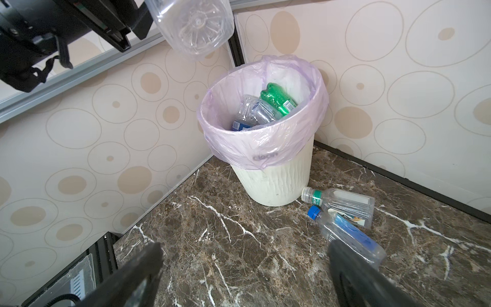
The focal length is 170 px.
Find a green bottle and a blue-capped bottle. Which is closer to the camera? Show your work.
Green bottle: pixel (273, 95), depth ≈ 46.0 cm
Blue-capped bottle: pixel (336, 228), depth ≈ 38.7 cm
Comparison: 38.7 < 46.0
Closer: blue-capped bottle
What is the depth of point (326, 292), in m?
0.360
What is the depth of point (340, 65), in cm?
44.0
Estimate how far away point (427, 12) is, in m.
0.288
